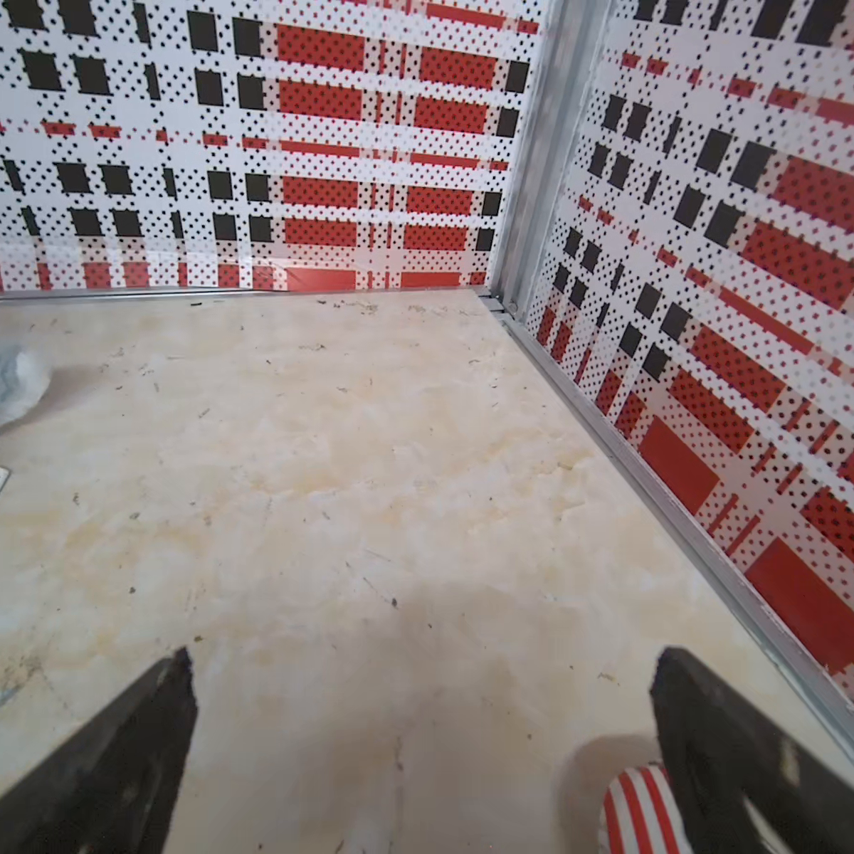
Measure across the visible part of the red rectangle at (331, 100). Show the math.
Actual span ≈ 6.8 cm
Edge pixels: (279, 95), (361, 104)
Span in the image = √((361 − 279)² + (104 − 95)²) = 82 px
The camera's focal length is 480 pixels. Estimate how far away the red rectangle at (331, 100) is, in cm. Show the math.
Distance from the camera = focal length × actual span / span in the image = 480 × 6.8 / 82 = 39.8 cm
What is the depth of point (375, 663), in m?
0.21
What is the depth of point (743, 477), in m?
0.31
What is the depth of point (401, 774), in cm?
18.1
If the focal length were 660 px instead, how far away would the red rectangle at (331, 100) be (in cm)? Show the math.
Distance from the camera = focal length × actual span / span in the image = 660 × 6.8 / 82 = 54.7 cm
